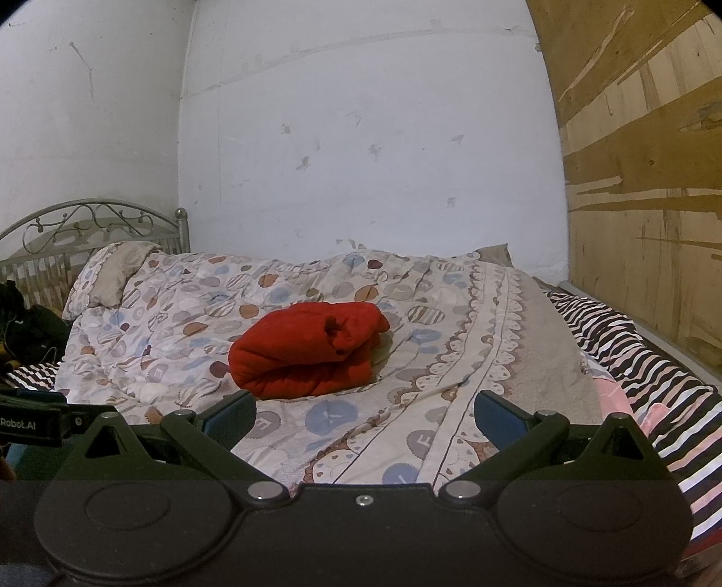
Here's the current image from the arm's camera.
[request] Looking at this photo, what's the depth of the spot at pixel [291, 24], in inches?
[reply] It's roughly 60.9 in from the lens.
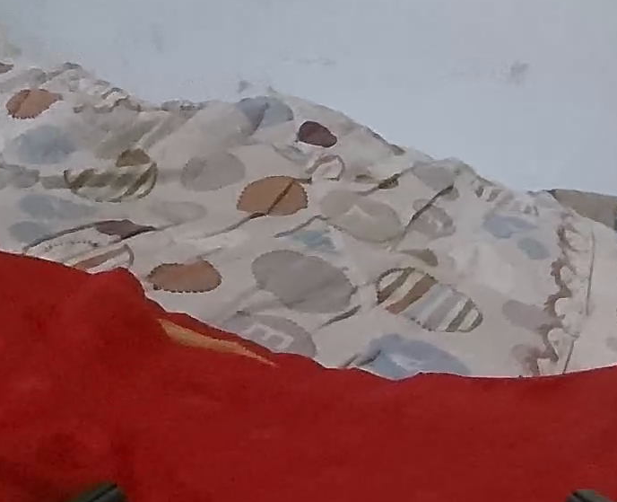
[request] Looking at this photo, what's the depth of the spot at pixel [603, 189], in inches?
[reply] It's roughly 55.0 in from the lens.
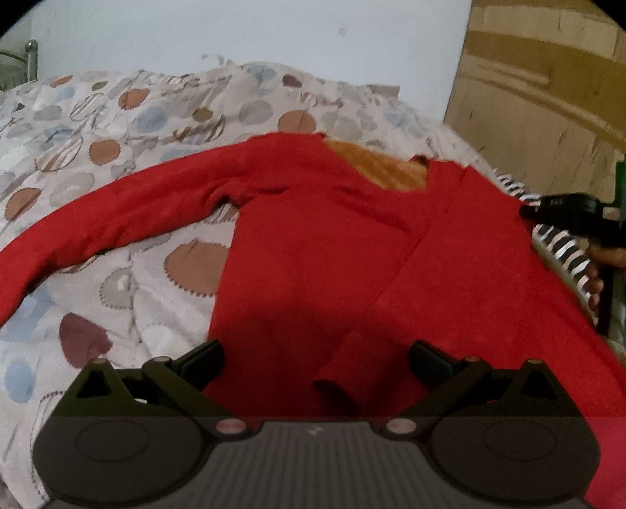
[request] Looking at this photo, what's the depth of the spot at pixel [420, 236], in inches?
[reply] It's roughly 10.6 in from the lens.
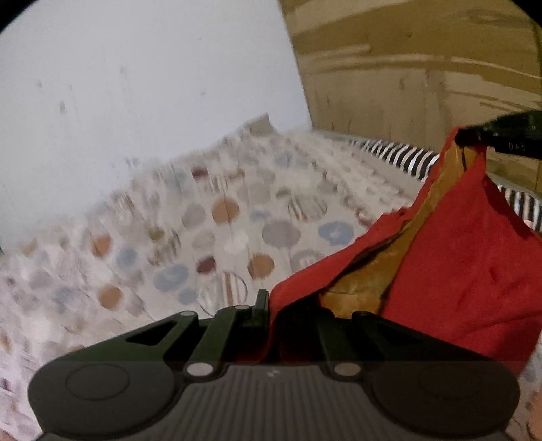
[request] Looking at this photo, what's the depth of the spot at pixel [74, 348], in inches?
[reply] It's roughly 12.5 in from the lens.
